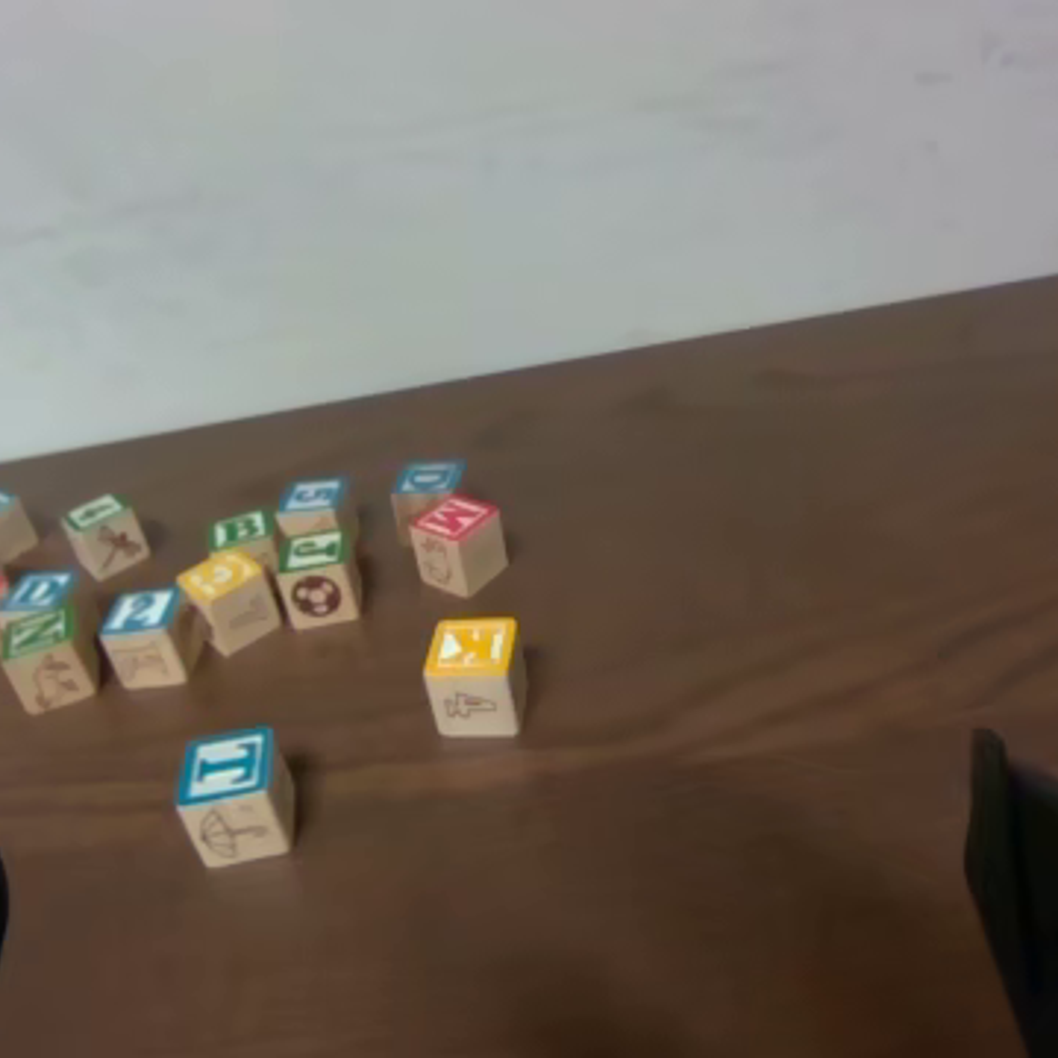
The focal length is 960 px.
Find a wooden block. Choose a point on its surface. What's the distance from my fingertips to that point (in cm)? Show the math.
Where the fingertips would meet: at (456, 875), depth ≈ 9.5 cm
Wooden block: at (227, 586), depth ≈ 40.4 cm
Ahead = object depth - fingertip depth = 40.4 - 9.5 = 30.9 cm
Right of the fingertips ≈ -9.7 cm
Down from the fingertips ≈ -0.9 cm
Total distance = √(ahead² + right² + down²) = √(30.9² + (-9.7)² + (-0.9)²) = 32.4 cm
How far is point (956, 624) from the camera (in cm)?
35.1
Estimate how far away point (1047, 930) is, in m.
0.083
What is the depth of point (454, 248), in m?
0.576
